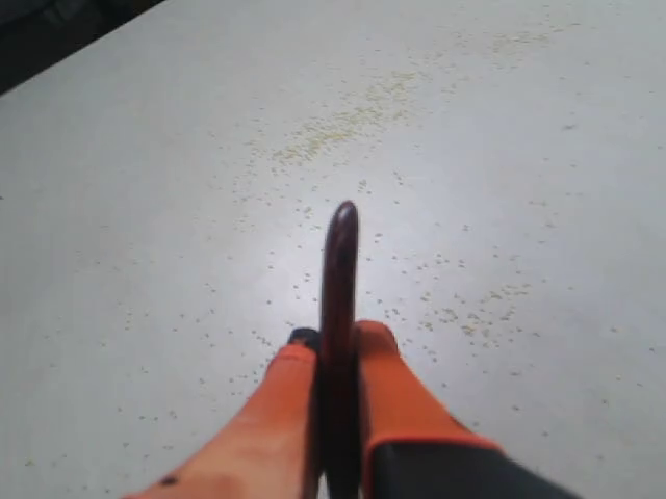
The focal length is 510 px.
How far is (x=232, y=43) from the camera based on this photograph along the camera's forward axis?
485 mm

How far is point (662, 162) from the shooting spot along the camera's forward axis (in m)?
0.256

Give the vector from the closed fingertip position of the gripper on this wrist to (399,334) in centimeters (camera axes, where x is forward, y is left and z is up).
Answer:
(12.2, -3.0, -1.7)

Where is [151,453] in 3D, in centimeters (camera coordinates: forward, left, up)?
(24.3, 8.5, -10.6)

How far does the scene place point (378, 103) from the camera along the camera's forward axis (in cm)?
35.9

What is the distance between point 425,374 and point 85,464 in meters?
0.169

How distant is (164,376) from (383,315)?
118 mm

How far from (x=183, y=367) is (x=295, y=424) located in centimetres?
20.7

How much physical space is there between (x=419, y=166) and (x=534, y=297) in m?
0.108

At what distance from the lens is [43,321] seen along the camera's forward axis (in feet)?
1.058

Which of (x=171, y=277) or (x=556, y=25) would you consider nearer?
(x=171, y=277)

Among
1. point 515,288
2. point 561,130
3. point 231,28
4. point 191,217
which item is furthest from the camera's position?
point 231,28

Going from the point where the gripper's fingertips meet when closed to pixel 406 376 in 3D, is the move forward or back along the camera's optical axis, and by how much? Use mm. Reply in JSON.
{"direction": "back", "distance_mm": 28}

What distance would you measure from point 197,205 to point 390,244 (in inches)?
5.70

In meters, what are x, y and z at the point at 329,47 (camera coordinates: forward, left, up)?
(0.427, 0.002, 0.150)

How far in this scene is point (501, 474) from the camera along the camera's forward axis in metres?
0.063

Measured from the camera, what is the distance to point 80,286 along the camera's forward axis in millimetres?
333

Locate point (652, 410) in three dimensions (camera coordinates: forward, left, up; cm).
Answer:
(19.0, -11.8, -6.7)

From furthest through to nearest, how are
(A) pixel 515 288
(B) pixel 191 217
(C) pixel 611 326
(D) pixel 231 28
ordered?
(D) pixel 231 28 > (B) pixel 191 217 > (A) pixel 515 288 > (C) pixel 611 326

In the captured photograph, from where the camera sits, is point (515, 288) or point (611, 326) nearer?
point (611, 326)

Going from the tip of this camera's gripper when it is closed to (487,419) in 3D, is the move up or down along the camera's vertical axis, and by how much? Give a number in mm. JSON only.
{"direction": "down", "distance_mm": 43}

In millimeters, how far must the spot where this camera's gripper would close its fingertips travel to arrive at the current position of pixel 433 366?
118

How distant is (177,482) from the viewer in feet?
0.208

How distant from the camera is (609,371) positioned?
20.3 cm

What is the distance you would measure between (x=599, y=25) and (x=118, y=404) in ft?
1.206

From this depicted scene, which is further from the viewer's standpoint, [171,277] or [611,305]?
[171,277]

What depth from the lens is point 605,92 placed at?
29.8cm
